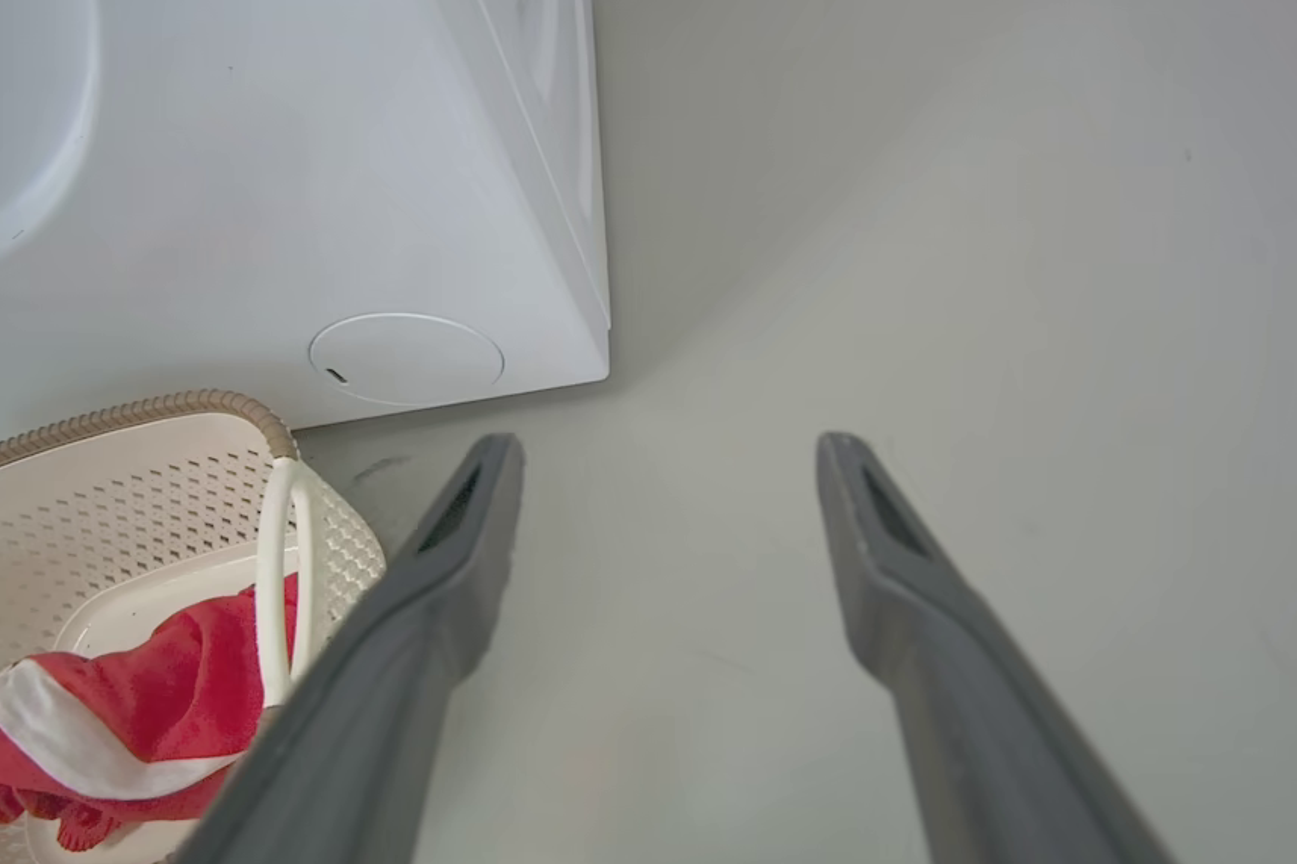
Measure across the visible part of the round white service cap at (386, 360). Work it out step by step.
Physical size ≈ 11.5 cm
Endpoints: (309, 360), (503, 360)
Size in pixels = 503 − 309 = 194 px
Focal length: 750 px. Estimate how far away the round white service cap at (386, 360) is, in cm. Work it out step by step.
Distance from the camera = focal length × physical size ÷ size in pixels = 750 × 11.5 ÷ 194 = 44.5 cm
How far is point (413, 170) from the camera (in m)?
0.319
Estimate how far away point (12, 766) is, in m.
0.381
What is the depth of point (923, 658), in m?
0.079
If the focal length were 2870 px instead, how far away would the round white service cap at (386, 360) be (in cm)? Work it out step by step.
Distance from the camera = focal length × physical size ÷ size in pixels = 2870 × 11.5 ÷ 194 = 170.1 cm
